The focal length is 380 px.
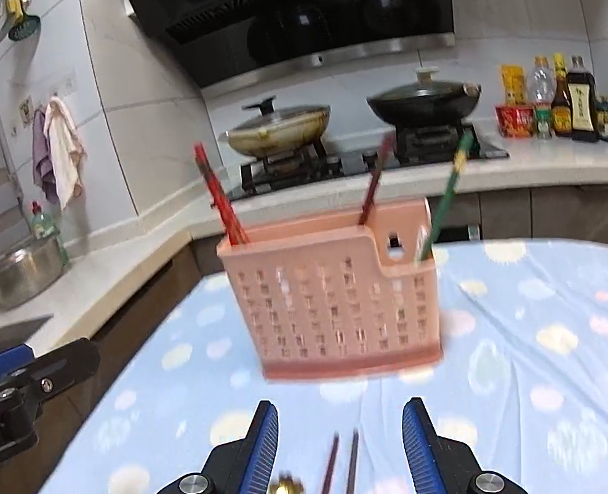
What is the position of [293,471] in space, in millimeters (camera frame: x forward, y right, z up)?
(260, -11, -173)

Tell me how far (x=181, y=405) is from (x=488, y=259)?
42.7 centimetres

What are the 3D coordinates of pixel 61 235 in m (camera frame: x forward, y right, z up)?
(1.023, -0.755, 0.069)

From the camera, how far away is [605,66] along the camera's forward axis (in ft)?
2.940

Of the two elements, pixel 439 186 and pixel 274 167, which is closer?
pixel 439 186

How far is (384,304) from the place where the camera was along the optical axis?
0.317 metres

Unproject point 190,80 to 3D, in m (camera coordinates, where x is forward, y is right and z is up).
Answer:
(1.275, -0.421, 0.627)

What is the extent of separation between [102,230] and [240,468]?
1.058 m

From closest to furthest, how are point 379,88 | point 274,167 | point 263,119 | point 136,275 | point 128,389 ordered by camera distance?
point 128,389
point 136,275
point 263,119
point 274,167
point 379,88

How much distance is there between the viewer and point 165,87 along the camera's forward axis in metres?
1.123

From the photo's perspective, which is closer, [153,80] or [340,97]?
[153,80]

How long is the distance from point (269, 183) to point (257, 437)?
3.260 feet

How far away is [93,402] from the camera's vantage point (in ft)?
1.768

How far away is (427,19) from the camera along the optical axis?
3.333 feet

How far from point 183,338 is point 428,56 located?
3.850ft

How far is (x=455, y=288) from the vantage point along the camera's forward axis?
440 mm

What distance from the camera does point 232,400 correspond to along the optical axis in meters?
0.359

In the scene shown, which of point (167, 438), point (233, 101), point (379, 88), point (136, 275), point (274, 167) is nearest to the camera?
point (167, 438)

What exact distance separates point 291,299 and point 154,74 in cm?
106.3

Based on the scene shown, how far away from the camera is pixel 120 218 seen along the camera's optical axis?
95.4 cm

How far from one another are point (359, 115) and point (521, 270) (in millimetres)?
981

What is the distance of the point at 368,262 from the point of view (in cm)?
30.3
